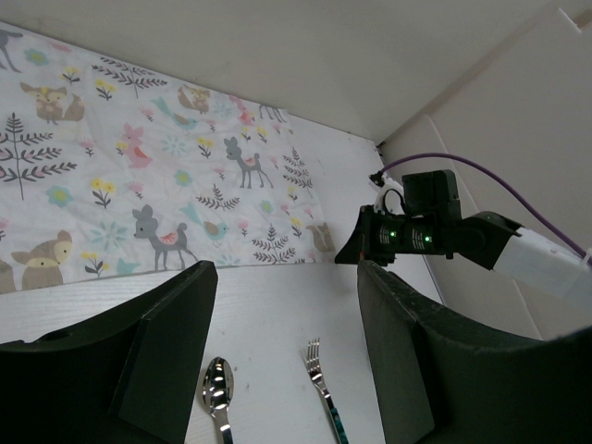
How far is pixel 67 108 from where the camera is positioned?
18.34 inches

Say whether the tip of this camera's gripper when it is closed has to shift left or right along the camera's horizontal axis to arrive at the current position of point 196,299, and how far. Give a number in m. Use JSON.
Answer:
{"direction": "left", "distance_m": 0.029}

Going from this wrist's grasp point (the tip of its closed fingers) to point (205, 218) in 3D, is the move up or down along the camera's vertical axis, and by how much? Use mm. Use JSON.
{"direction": "up", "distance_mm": 29}

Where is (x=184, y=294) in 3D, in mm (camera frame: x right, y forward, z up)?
(-34, 108, -20)

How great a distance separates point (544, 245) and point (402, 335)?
1.459 ft

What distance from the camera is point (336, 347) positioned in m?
0.571

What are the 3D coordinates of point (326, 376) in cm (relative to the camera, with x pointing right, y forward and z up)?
(4.2, 53.4, -22.2)

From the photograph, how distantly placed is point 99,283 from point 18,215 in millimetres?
108

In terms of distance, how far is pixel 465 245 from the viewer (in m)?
0.480

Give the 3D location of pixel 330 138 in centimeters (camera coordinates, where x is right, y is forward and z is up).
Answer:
(7.6, 85.9, 21.1)

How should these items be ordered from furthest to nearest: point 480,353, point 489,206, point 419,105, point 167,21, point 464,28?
point 419,105, point 489,206, point 464,28, point 167,21, point 480,353

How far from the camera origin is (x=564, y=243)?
27.90 inches

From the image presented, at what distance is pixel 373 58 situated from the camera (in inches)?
29.17

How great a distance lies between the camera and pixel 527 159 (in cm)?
76.8

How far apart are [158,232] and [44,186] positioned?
5.27 inches

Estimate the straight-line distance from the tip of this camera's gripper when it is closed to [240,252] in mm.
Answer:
396

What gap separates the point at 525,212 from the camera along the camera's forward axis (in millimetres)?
772

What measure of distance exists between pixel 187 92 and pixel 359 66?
35.7 centimetres

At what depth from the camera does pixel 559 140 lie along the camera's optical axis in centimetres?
72.6

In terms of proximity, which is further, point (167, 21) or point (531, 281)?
point (167, 21)

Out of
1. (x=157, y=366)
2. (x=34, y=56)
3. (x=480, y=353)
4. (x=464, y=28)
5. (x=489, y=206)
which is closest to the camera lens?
(x=480, y=353)

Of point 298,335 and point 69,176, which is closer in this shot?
point 69,176

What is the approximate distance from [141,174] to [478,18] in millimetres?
722

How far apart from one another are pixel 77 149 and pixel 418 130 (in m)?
0.804

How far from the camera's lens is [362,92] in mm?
824

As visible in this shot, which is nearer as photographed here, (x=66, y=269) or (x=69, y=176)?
(x=66, y=269)

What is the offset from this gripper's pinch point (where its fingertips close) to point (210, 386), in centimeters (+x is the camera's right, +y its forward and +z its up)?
(-9.3, 25.5, -16.2)
